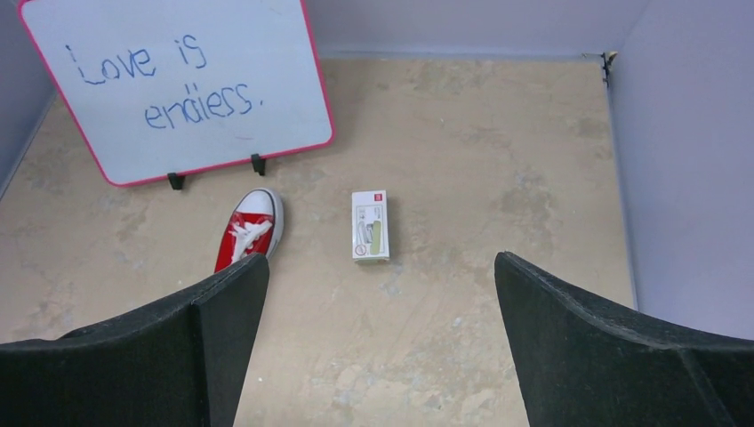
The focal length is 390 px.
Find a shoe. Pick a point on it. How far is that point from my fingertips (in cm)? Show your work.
Where the fingertips would meet: pixel (379, 259), depth ≈ 15.0 cm
Shoe: pixel (252, 235), depth ≈ 59.4 cm
Ahead = object depth - fingertip depth = 59.4 - 15.0 = 44.4 cm
Right of the fingertips ≈ -20.0 cm
Down from the fingertips ≈ 0.8 cm
Straight-line distance = √(ahead² + right² + down²) = √(44.4² + (-20.0)² + 0.8²) = 48.7 cm
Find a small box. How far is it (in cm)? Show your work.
Pixel: (370, 251)
Edges: (370, 191), (370, 262)
Apparent span = 262 - 191 = 71 px
True span ≈ 11.4 cm
Depth = focal length · true span / apparent span = 390 · 11.4 / 71 = 62.6 cm
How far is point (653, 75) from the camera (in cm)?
57.2
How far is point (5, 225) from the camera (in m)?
0.698
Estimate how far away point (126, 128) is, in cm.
63.6
